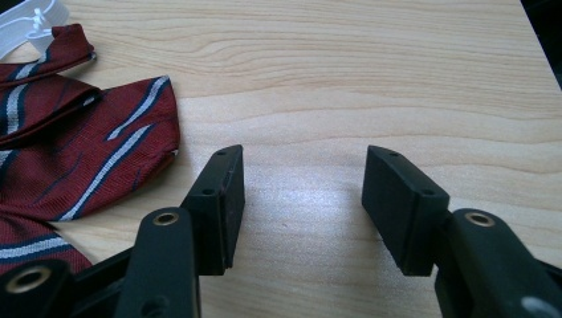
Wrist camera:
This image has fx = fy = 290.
[request] How far does the spot at pixel column 318, row 268 lie from the point of view of this shot, in cm? Number only.
[reply] 9.9
[request] The spot at pixel column 178, row 272 closer than the spot at pixel column 524, row 217? (yes/no)
[reply] Yes
[request] What depth would a depth sensor at the camera report for the spot at pixel column 267, row 198, in cm? Number only.
[reply] 11.1
[request] In the actual world, the spot at pixel column 225, row 256 is how far from the spot at pixel column 178, row 272, in cm? Number only.
[reply] 2.3
